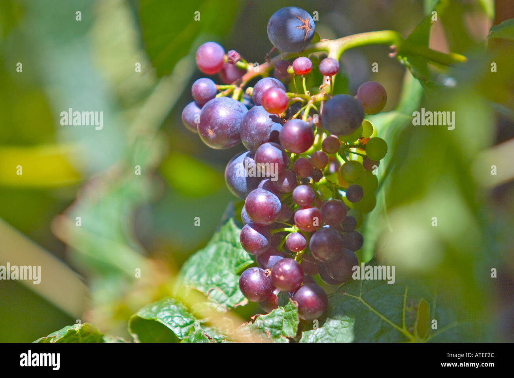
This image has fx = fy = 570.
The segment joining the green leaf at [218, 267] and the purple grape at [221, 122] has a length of 0.067 m.
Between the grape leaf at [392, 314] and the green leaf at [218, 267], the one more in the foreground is the grape leaf.
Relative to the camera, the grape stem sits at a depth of 0.189 m.
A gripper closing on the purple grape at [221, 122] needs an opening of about 0.017 m.
